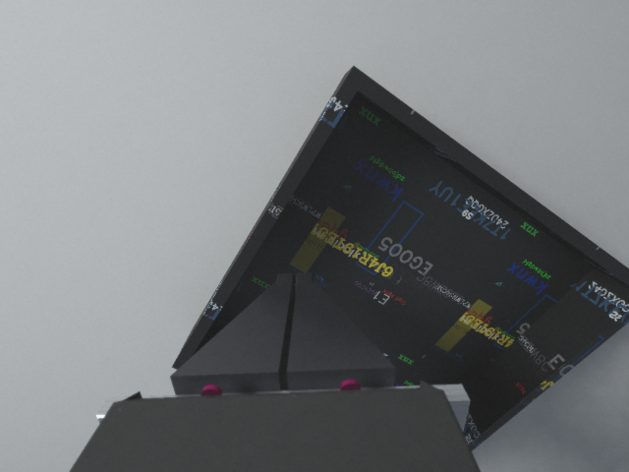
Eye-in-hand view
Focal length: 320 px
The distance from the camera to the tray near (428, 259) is 18.1 centimeters.
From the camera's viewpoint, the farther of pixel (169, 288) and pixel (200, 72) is pixel (169, 288).
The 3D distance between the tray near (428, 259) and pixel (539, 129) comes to 8.4 centimeters.
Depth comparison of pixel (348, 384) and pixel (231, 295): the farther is pixel (231, 295).
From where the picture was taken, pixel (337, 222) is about 17.3 centimeters away.
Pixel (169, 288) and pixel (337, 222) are 10.8 centimeters apart.
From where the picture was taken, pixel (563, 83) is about 15.0 centimeters away.
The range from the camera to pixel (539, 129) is 15.8 centimeters.
